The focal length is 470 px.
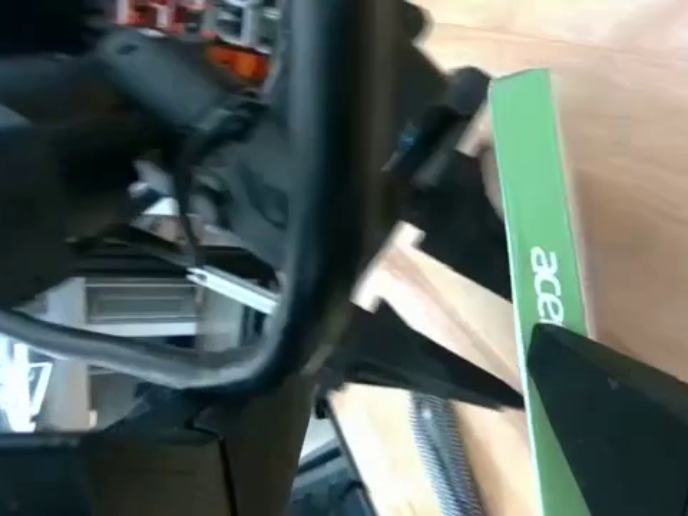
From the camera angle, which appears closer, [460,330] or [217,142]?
[217,142]

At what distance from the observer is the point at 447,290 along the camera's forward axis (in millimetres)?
266

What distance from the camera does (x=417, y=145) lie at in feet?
0.607

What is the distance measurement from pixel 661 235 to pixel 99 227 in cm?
18.4

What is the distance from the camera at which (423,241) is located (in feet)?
0.696

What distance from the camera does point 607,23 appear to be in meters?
0.172

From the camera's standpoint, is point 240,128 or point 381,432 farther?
point 381,432

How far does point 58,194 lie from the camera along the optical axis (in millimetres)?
132

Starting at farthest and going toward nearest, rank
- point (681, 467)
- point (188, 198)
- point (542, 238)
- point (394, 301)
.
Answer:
1. point (394, 301)
2. point (188, 198)
3. point (542, 238)
4. point (681, 467)

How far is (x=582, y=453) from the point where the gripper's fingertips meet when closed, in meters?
0.040

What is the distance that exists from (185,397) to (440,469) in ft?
0.692

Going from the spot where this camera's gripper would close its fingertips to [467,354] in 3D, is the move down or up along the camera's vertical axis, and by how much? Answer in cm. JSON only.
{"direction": "down", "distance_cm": 3.3}

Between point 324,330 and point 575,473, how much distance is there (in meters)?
0.056

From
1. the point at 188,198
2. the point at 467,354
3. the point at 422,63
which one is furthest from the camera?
the point at 467,354

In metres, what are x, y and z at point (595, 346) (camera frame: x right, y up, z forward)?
(0.048, -0.017, 0.086)

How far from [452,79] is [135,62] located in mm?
119

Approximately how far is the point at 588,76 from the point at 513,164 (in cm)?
9.8

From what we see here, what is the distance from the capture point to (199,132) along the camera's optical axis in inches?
5.97

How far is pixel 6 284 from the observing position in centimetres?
12.9

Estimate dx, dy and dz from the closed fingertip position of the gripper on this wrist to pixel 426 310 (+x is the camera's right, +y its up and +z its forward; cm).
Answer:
(3.3, -1.3, 18.0)

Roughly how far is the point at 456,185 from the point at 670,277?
8.0 cm

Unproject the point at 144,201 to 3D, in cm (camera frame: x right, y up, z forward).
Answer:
(-6.8, 1.9, 16.4)

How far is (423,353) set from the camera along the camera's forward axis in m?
0.159

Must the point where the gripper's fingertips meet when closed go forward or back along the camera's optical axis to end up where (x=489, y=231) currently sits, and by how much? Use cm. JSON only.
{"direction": "forward", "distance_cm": 7.4}

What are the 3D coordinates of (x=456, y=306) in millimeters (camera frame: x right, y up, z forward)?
(64, -27, 258)

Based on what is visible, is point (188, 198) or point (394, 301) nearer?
point (188, 198)

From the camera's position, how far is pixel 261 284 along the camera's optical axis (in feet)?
2.087
